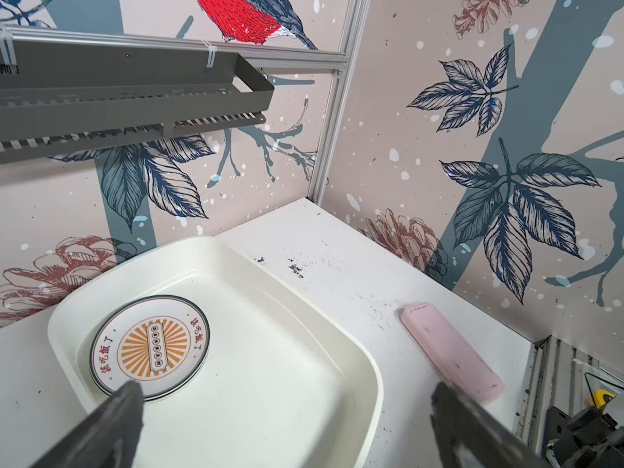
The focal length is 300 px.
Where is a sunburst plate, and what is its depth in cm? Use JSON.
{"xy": [150, 347], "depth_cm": 49.4}
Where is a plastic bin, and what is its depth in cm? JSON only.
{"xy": [268, 404], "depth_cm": 47.1}
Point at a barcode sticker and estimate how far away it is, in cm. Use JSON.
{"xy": [8, 68], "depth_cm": 35.6}
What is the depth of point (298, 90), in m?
0.79
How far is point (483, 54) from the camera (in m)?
0.62
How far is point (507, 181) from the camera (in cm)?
65.8
